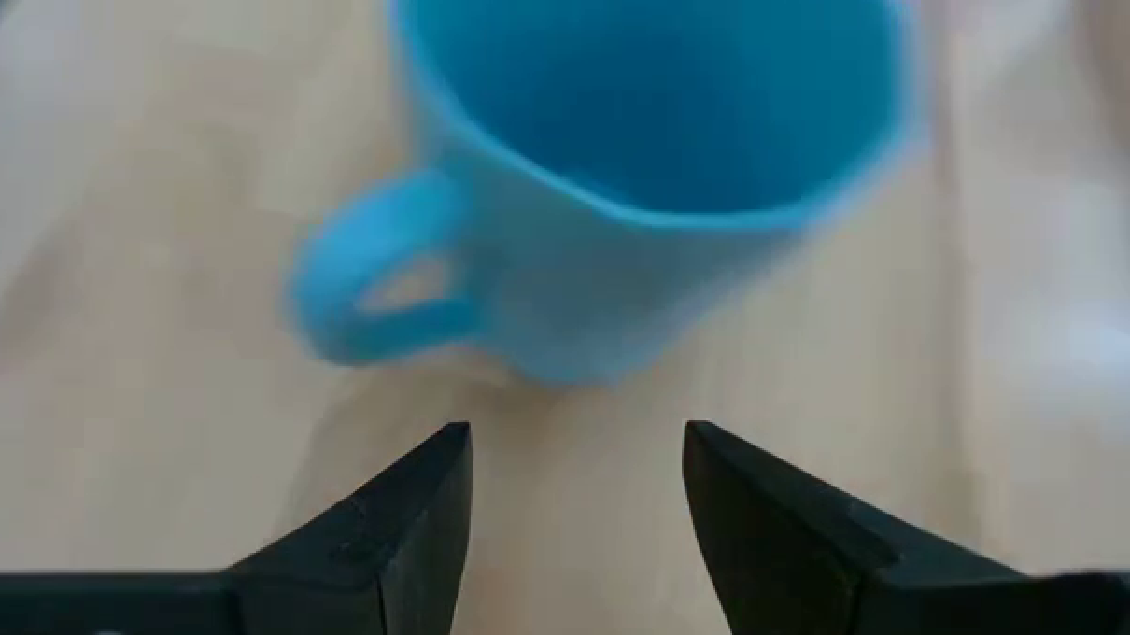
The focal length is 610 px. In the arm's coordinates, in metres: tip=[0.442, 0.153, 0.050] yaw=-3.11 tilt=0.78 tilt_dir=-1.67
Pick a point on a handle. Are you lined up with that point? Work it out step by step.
Handle: at (396, 225)
Going straight down, the gripper lands at: (540, 496)
Error right in the picture ~ -0.035 m
Error up in the picture ~ 0.030 m
Picture right, in the arm's axes = (cos(yaw), sin(yaw)) = (cos(-3.11), sin(-3.11)) = (-1.000, -0.032)
Picture up, in the arm's axes = (-sin(yaw), cos(yaw)) = (0.032, -1.000)
Move = error right * picture right + error up * picture up = -0.035 * (-1.000, -0.032) + 0.030 * (0.032, -1.000) = (0.036, -0.029) m
Goal = tip + move = (0.442, 0.153) + (0.036, -0.029) = (0.478, 0.124) m
Distance to move = sqrt(0.036**2 + (-0.029)**2) = 0.046 m
Lined up (within 0.02 m)? 0.046 >= 0.02, so no
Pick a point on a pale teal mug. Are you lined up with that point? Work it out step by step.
Pale teal mug: at (650, 131)
Going straight down, the gripper lands at: (540, 496)
Error right in the picture ~ 0.026 m
Error up in the picture ~ 0.094 m
Picture right, in the arm's axes = (cos(yaw), sin(yaw)) = (cos(-3.11), sin(-3.11)) = (-1.000, -0.032)
Picture up, in the arm's axes = (-sin(yaw), cos(yaw)) = (0.032, -1.000)
Move = error right * picture right + error up * picture up = 0.026 * (-1.000, -0.032) + 0.094 * (0.032, -1.000) = (-0.023, -0.095) m
Goal = tip + move = (0.442, 0.153) + (-0.023, -0.095) = (0.419, 0.058) m
Distance to move = sqrt((-0.023)**2 + (-0.095)**2) = 0.098 m
Lined up (within 0.02 m)? 0.098 >= 0.02, so no
